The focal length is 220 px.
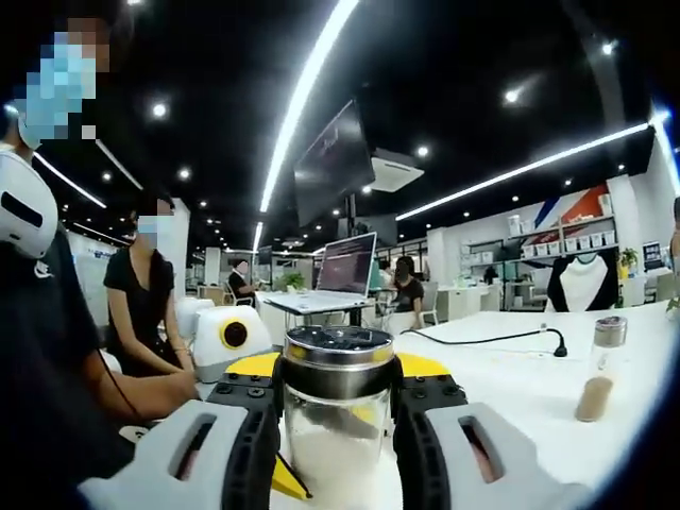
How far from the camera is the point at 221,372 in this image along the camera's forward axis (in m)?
0.152

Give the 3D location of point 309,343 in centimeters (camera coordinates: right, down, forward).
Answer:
(-1.2, 3.8, 9.1)

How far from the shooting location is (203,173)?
3529 millimetres

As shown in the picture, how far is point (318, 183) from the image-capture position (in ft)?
3.107

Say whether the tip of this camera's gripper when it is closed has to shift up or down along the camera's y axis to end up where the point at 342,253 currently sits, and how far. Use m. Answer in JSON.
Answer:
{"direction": "up", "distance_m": 0.063}

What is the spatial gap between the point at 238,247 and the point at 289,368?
637.3 cm

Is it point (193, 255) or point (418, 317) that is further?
point (193, 255)

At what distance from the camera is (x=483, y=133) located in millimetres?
2372

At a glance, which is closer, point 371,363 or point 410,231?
point 371,363

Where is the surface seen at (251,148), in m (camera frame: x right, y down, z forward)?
(-1.329, -1.646, 2.991)

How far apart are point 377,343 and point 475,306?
359.7cm

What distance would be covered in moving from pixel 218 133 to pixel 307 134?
1310 millimetres

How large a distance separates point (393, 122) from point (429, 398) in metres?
3.118

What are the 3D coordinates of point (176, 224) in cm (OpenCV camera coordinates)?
(-369.3, -70.1, 416.3)

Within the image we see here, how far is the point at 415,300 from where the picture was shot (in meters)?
2.244

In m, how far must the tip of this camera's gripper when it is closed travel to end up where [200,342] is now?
0.126

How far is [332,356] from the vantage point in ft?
0.277

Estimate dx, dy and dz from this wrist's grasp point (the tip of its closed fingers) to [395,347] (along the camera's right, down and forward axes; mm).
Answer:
(152, 206, 454)

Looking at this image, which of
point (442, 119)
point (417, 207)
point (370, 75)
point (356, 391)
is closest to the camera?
point (356, 391)

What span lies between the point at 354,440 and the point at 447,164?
161.44 inches

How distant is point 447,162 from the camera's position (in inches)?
128.25

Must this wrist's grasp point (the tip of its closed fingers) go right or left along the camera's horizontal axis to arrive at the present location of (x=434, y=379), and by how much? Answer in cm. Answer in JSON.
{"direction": "right", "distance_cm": 2.7}

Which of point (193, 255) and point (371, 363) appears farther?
point (193, 255)

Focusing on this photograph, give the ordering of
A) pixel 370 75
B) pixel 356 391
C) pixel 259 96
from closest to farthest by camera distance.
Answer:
pixel 356 391
pixel 370 75
pixel 259 96

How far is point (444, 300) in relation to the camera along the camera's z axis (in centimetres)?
320.1

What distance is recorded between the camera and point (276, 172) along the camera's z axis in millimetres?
3196

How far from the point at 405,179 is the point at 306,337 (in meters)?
3.606
